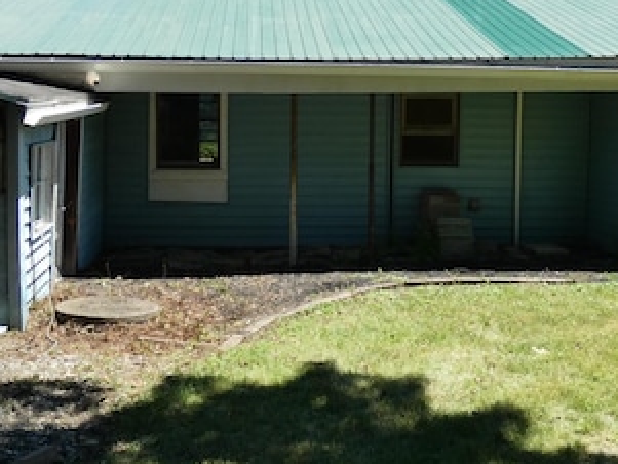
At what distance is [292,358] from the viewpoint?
241 inches

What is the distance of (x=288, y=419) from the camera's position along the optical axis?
4.96 metres

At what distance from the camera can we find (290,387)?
5.51 m

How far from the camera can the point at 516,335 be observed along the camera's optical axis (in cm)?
671

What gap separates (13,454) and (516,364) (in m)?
3.51

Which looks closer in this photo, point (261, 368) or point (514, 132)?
point (261, 368)

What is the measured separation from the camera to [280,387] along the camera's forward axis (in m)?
5.50

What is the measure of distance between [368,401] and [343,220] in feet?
20.0

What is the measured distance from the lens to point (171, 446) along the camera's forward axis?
4.59 meters

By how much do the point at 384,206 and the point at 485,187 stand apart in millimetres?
1512

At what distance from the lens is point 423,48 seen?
30.9 feet

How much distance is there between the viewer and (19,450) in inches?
177

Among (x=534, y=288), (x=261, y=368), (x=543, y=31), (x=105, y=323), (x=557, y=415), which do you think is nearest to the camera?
(x=557, y=415)

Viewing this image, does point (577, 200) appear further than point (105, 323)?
Yes

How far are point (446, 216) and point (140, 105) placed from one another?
14.7ft

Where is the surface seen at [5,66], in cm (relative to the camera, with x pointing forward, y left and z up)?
(855, 335, 182)

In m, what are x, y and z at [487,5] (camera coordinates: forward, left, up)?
(11.47, -2.67, 3.39)

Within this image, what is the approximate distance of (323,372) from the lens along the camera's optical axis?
19.0 ft

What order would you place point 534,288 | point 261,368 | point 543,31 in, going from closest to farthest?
point 261,368 → point 534,288 → point 543,31

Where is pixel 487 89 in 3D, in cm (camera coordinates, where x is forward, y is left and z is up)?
(933, -214, 172)

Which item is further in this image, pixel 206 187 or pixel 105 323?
pixel 206 187

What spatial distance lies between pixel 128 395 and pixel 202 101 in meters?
6.33

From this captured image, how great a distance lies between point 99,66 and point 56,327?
9.89ft
